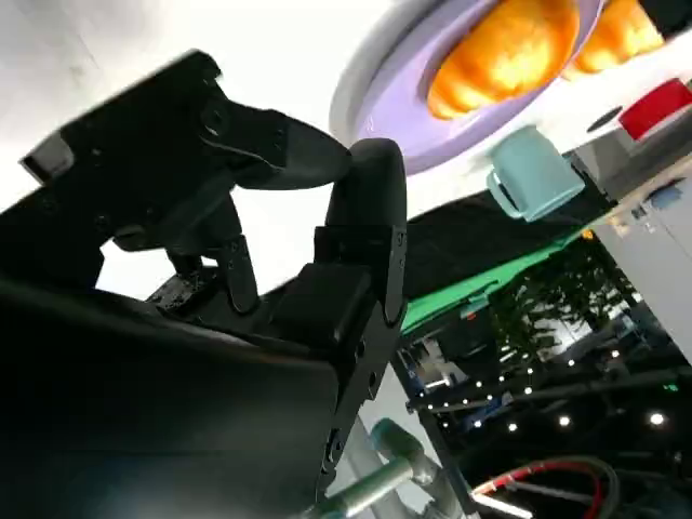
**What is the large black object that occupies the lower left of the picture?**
It is a robotic gripper.

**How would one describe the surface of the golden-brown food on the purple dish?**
The surface is glossy and ridged, with golden-orange tones.

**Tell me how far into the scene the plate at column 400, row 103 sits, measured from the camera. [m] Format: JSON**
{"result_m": 0.31}

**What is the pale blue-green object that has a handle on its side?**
It is a mug.

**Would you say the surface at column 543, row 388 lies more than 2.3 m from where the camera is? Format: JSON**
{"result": true}

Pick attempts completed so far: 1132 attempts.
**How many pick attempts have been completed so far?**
A total of 1132 pick attempts have been completed so far.

